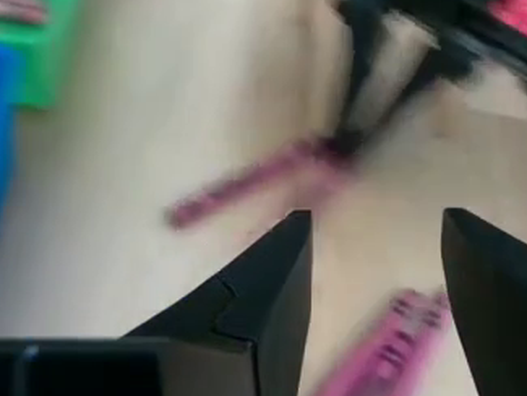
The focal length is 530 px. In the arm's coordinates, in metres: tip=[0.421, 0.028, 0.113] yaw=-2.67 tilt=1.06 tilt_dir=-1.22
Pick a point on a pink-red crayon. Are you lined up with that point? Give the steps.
Pink-red crayon: at (357, 367)
Where the gripper would land if it went straight down: (298, 381)
Gap right in the picture ≈ 0.022 m
Gap up in the picture ≈ 0.004 m
Picture right, in the arm's axes = (cos(yaw), sin(yaw)) = (cos(-2.67), sin(-2.67)) = (-0.891, -0.454)
Picture up, in the arm's axes = (-sin(yaw), cos(yaw)) = (0.454, -0.891)
Move = gap right × picture right + gap up × picture up = 0.022 × (-0.891, -0.454) + 0.004 × (0.454, -0.891) = (-0.018, -0.014) m
New position = tip + move = (0.421, 0.028) + (-0.018, -0.014) = (0.403, 0.014) m
Length of the move = √((-0.018)² + (-0.014)²) = 0.023 m
Lined up (within 0.02 m)? 0.023 ≥ 0.02, so no
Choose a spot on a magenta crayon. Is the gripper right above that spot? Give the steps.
Magenta crayon: at (437, 315)
Where the gripper would land if it went straight down: (298, 381)
Gap right in the picture ≈ 0.058 m
Gap up in the picture ≈ 0.029 m
Picture right, in the arm's axes = (cos(yaw), sin(yaw)) = (cos(-2.67), sin(-2.67)) = (-0.891, -0.454)
Picture up, in the arm's axes = (-sin(yaw), cos(yaw)) = (0.454, -0.891)
Move = gap right × picture right + gap up × picture up = 0.058 × (-0.891, -0.454) + 0.029 × (0.454, -0.891) = (-0.039, -0.052) m
New position = tip + move = (0.421, 0.028) + (-0.039, -0.052) = (0.382, -0.024) m
Length of the move = √((-0.039)² + (-0.052)²) = 0.065 m
Lined up (within 0.02 m)? 0.065 ≥ 0.02, so no
